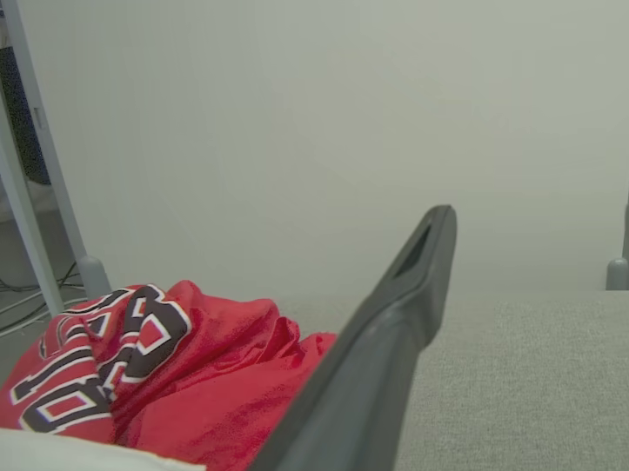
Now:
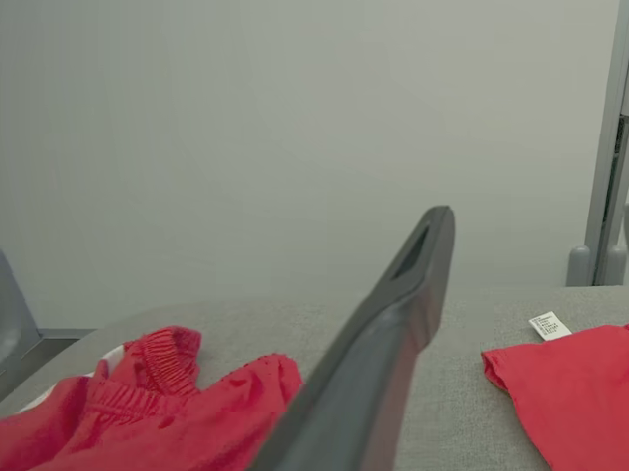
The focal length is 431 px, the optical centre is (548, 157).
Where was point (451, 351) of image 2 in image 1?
[482, 340]
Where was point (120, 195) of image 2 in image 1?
[201, 213]
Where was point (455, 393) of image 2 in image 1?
[483, 375]
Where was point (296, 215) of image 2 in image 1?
[351, 229]
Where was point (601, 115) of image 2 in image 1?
out of view
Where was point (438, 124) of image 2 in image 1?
[478, 142]
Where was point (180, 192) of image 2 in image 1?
[252, 209]
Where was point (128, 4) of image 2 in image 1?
[211, 45]
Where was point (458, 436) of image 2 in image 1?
[484, 411]
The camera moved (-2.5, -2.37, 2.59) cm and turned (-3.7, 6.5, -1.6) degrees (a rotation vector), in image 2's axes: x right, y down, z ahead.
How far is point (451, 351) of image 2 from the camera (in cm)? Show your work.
Match in image 1: (482, 340)
Lens distortion: small
With the camera's turn undone = (482, 340) rotated by (3.7, -6.5, 1.6) degrees = (428, 309)
Shift in y = 309 - 351 = -42 px
Pixels from centre = 309 - 157 = 152 px
Depth = (focal length * move down - pixels from centre * move ahead) / shift = (431 * (-2.37) - 152 * 2.59) / (-42) = (-1021.47 - 393.68) / (-42) = -1415.15 / (-42) = 33.7 cm
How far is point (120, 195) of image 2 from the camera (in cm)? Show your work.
Match in image 1: (201, 213)
Lens distortion: too large to triangulate
Estimated depth ~ 61.7 cm
